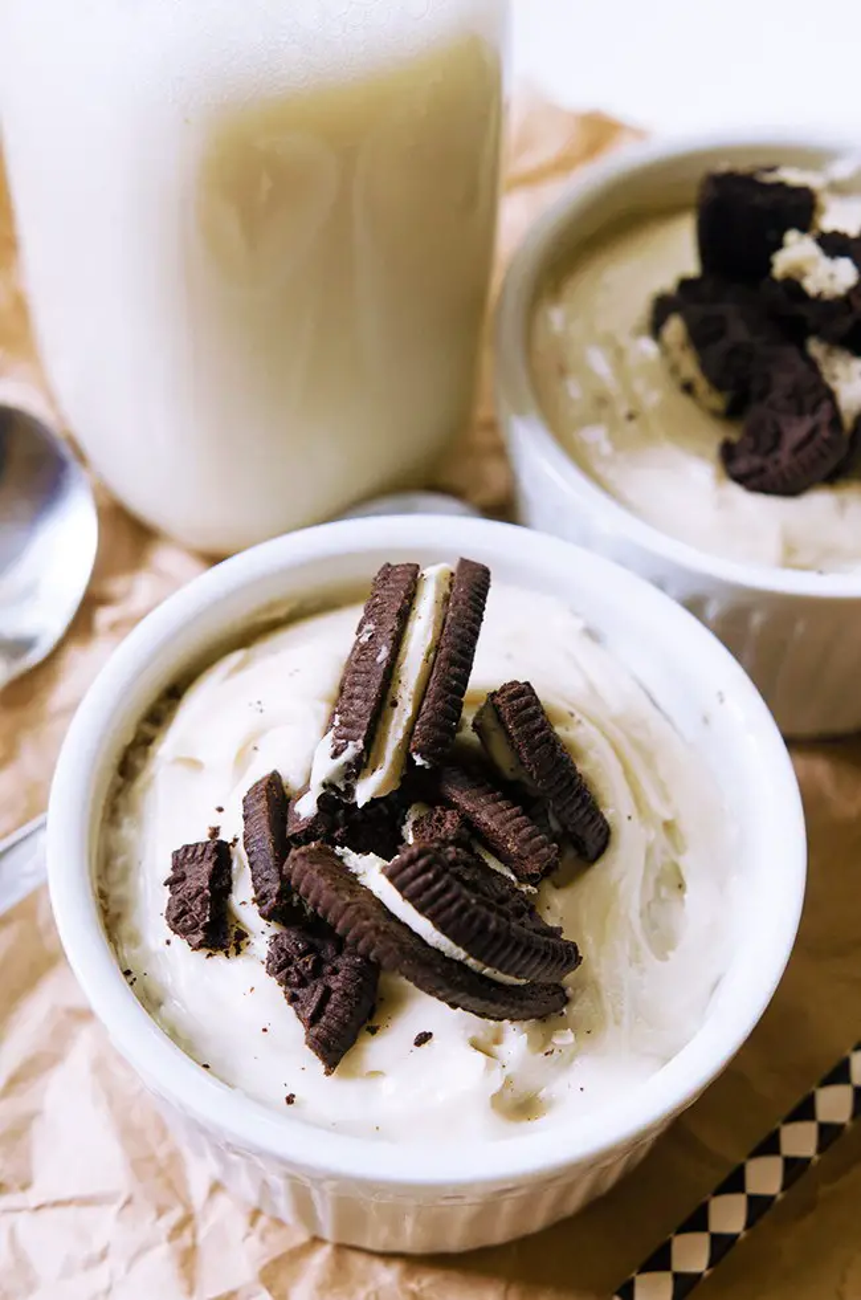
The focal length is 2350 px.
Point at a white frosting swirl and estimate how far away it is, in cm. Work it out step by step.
Position in the image: (462, 1056)
Opposite edges: (102, 860), (727, 924)
Size in the image = √((727 − 102)² + (924 − 860)²) = 628 px
Real size ≈ 7.8 cm
Distance from the camera = focal length × real size / size in the image = 2350 × 7.8 / 628 = 29.2 cm
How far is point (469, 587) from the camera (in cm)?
29.4
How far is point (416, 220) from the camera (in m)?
0.327
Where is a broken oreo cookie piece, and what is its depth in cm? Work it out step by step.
Position in the image: (408, 945)
Opposite edges: (286, 868), (533, 1019)
Size in the image = √((533 − 286)² + (1019 − 868)²) = 289 px
Real size ≈ 3.3 cm
Distance from the camera = focal length × real size / size in the image = 2350 × 3.3 / 289 = 26.8 cm
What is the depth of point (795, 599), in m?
0.332
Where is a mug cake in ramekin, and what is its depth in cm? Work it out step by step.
Position in the image: (425, 872)
Opposite edges: (49, 824), (796, 920)
Size in the image = √((796 − 49)² + (920 − 824)²) = 753 px
Real size ≈ 9.2 cm
Distance from the camera = focal length × real size / size in the image = 2350 × 9.2 / 753 = 28.7 cm
